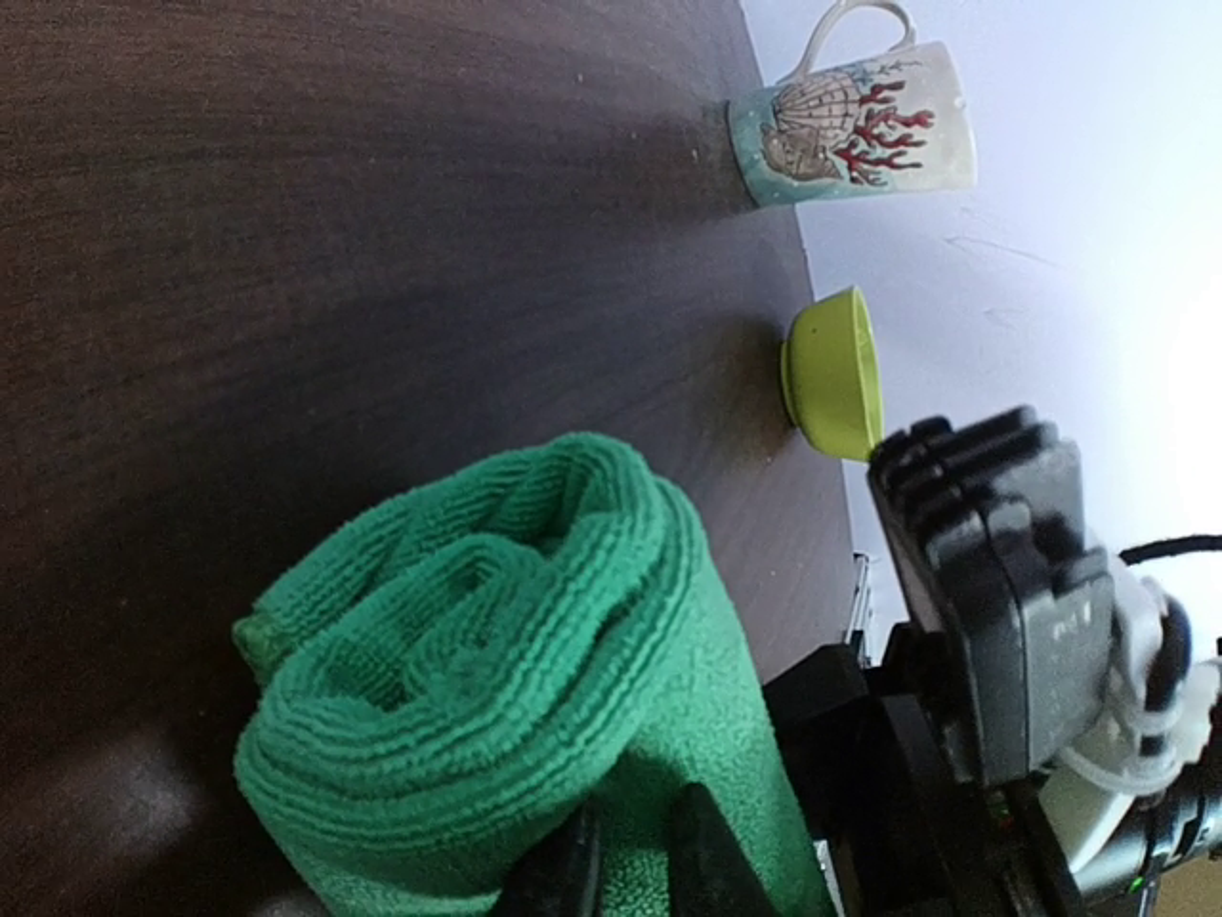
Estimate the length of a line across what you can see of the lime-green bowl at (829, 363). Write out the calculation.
Real size ~ 9.3 cm
Opposite edges: (818, 302), (842, 457)
Size in the image = sqrt((842 - 818)**2 + (457 - 302)**2) = 157 px
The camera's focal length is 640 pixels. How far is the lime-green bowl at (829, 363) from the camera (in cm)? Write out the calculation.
Depth = focal length * real size / size in the image = 640 * 9.3 / 157 = 37.9 cm
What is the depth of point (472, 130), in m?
0.14
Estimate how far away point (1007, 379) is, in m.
0.53
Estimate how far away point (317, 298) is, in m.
0.10
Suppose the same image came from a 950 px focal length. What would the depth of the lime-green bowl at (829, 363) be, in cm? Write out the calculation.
Depth = focal length * real size / size in the image = 950 * 9.3 / 157 = 56.3 cm
